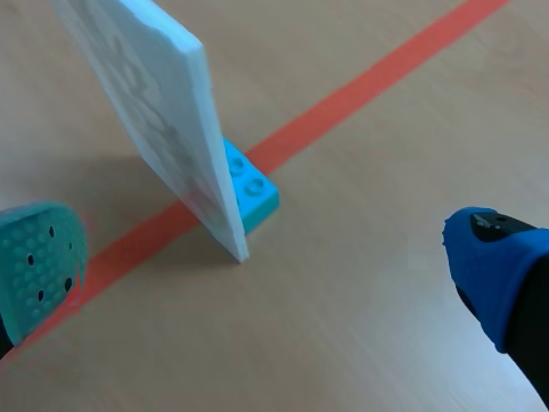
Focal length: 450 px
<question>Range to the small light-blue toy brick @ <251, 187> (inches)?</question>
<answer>9.0 in or so.</answer>
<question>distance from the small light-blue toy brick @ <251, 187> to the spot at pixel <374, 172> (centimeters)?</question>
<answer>I get 7.5 cm.</answer>
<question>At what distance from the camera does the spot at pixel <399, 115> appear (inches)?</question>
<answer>10.6 in or so.</answer>
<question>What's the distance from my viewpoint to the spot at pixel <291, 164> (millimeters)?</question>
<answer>Close to 263 mm.</answer>
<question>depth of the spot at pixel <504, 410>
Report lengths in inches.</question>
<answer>The depth is 7.8 in.</answer>
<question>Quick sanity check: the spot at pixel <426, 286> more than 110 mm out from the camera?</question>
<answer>yes</answer>
